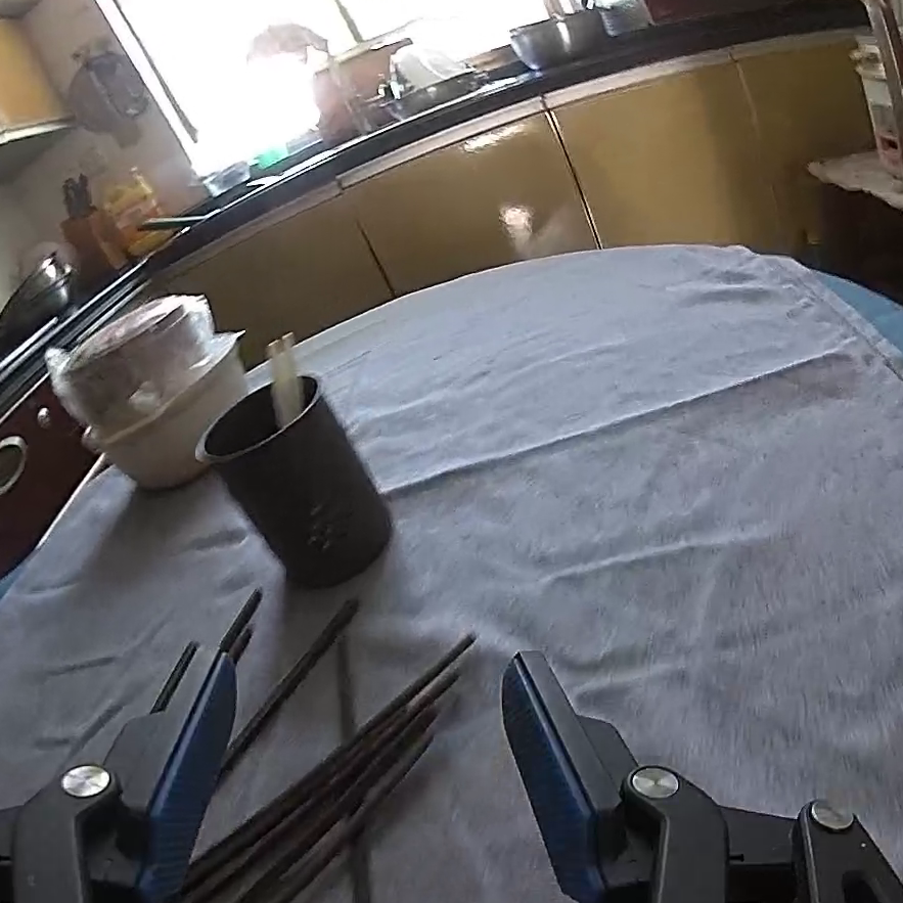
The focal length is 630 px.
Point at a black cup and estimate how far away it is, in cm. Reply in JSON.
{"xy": [307, 484], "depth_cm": 33.2}
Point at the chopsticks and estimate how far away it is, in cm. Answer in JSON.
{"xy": [322, 786], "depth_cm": 25.4}
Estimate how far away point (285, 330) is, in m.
1.272
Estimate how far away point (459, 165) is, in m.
1.048
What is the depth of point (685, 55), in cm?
85.7
